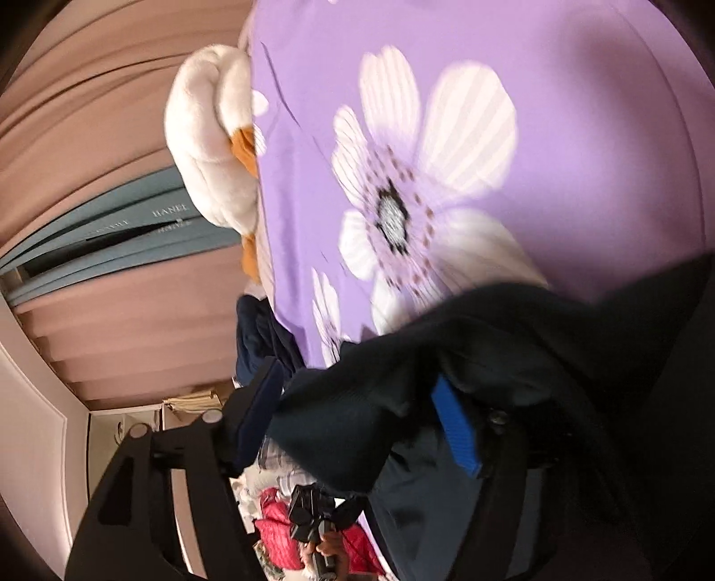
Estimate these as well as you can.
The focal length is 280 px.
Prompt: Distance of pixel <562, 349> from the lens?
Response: 7.9 cm.

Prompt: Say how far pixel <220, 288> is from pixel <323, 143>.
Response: 127.7 cm.

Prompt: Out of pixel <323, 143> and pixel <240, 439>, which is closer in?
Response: Pixel <240, 439>.

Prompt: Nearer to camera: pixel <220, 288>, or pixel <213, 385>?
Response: Pixel <220, 288>.

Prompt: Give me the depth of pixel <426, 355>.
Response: 12.3 cm.

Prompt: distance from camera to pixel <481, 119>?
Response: 9.7 cm.

